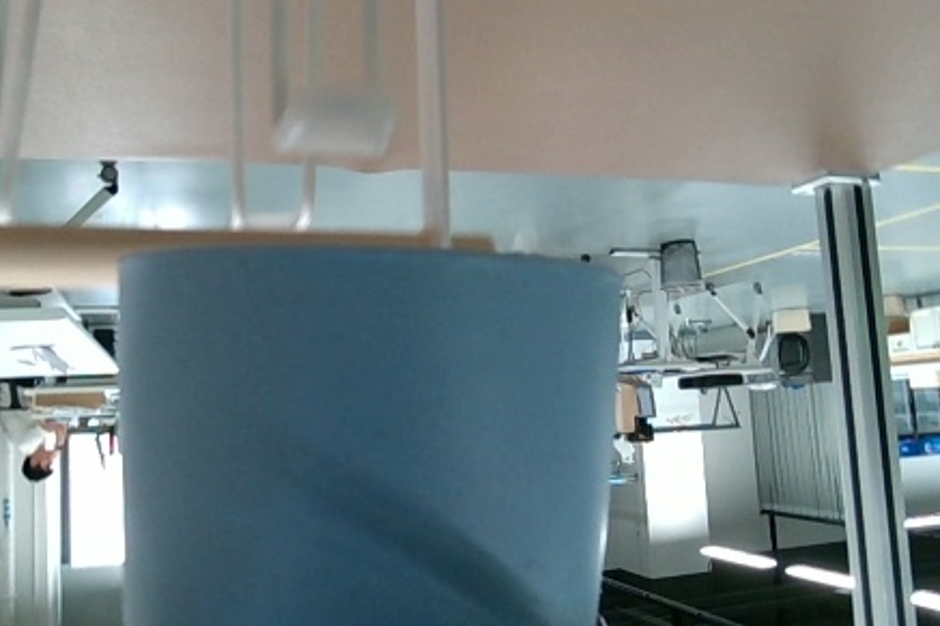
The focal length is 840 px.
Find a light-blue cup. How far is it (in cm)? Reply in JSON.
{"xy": [368, 431], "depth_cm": 10.8}
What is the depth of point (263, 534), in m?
0.111
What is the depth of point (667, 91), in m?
0.561
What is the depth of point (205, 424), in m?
0.113
